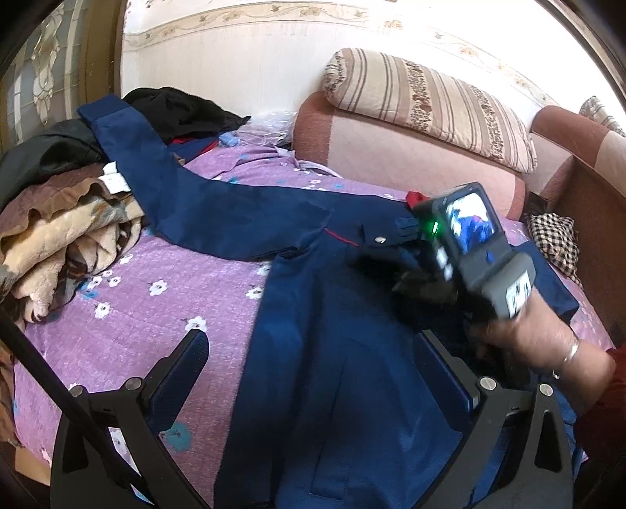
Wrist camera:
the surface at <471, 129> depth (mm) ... 477
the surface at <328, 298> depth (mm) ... 240
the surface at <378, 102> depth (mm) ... 476
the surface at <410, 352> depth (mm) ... 202
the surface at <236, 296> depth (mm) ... 246
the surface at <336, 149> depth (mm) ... 558
